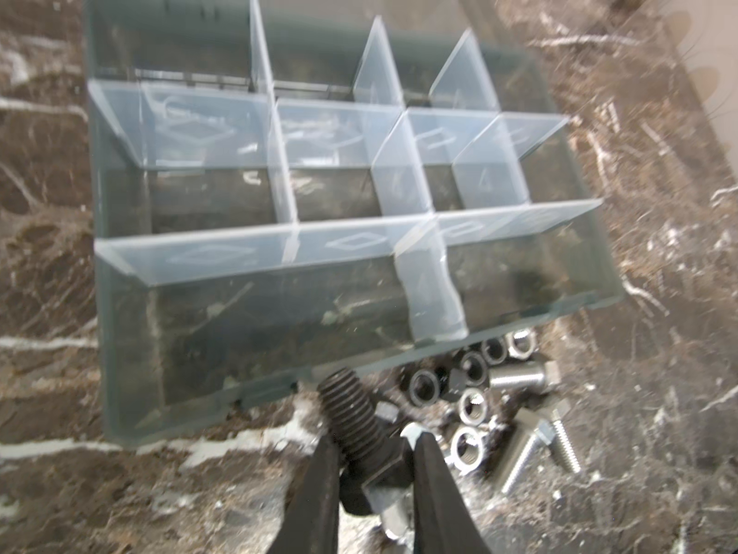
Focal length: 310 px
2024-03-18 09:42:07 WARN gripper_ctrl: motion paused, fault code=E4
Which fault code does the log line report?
E4
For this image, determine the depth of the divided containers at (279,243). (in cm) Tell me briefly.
14.9 cm, roughly.
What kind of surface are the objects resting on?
They are on a brown, marble-patterned surface with white veins.
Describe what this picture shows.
A gripper holds a black bolt in front of an empty, clear compartment box, with loose nuts and bolts lying nearby.
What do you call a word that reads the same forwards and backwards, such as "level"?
A palindrome
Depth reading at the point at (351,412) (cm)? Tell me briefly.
Close to 8.7 cm.
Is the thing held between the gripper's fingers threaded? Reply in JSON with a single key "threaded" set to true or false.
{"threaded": true}
